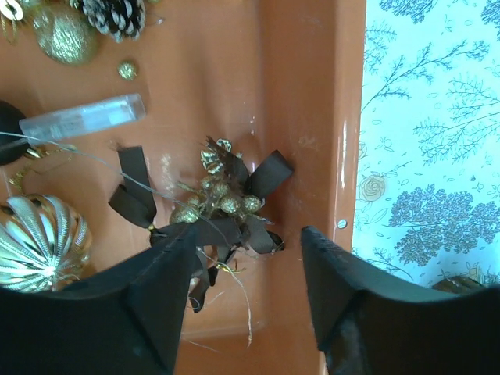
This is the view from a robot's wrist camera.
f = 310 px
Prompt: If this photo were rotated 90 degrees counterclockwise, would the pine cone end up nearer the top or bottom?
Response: Bottom.

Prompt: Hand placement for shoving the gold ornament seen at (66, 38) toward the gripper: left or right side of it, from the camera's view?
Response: Left.

